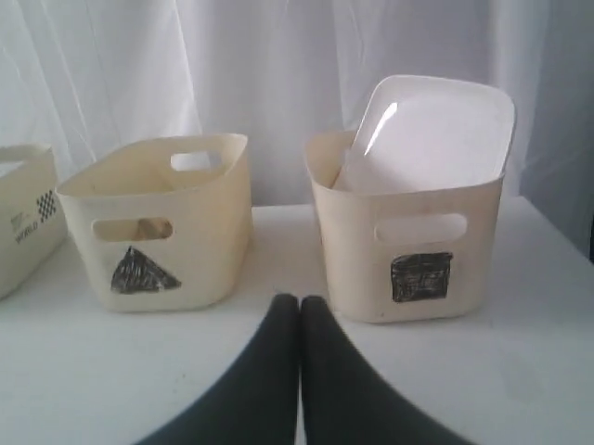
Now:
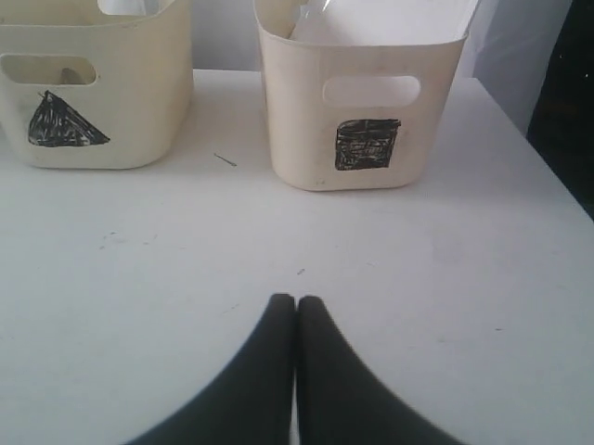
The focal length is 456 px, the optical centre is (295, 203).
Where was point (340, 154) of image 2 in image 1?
[396, 287]
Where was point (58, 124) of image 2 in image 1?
[138, 274]
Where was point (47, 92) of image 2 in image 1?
[130, 247]
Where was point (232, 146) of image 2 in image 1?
[290, 280]
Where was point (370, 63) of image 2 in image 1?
[416, 206]
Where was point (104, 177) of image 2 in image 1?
[174, 318]
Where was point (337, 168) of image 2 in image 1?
[395, 300]
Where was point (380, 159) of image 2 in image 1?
[437, 290]
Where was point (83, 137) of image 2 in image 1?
[158, 284]
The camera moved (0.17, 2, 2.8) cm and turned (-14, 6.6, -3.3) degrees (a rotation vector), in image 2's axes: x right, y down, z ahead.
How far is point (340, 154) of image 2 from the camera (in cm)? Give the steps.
Same point in image 1: (396, 287)
Lens distortion: small
With the camera's turn undone = (396, 287) rotated by (14, -6.6, 3.3) degrees = (339, 178)
Shift in y = 178 - 154 = 24 px
Pixels from centre = 178 - 203 = -25 px
Depth = (focal length * move down - pixels from centre * move ahead) / shift = (456 * 2 - (-25) * 2.8) / 24 = (912 - (-70)) / 24 = 982 / 24 = 40.9 cm
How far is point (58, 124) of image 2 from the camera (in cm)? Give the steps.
Same point in image 1: (138, 274)
Lens distortion: small
With the camera's turn undone = (138, 274) rotated by (14, -6.6, 3.3) degrees = (77, 151)
Shift in y = 151 - 124 = 27 px
Pixels from centre = 151 - 203 = -52 px
Depth = (focal length * move down - pixels from centre * move ahead) / shift = (456 * 2 - (-52) * 2.8) / 27 = (912 - (-145.6)) / 27 = 1057.6 / 27 = 39.2 cm
